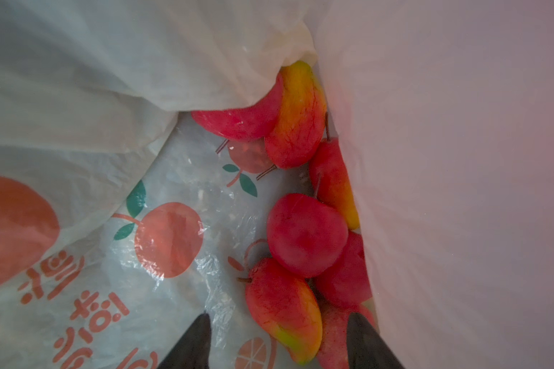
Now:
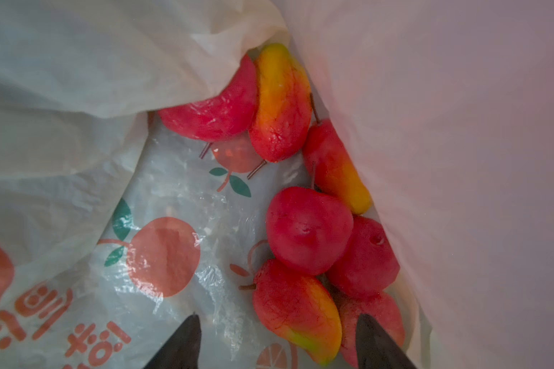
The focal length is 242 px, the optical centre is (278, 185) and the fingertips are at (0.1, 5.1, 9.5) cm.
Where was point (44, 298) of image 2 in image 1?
[63, 262]
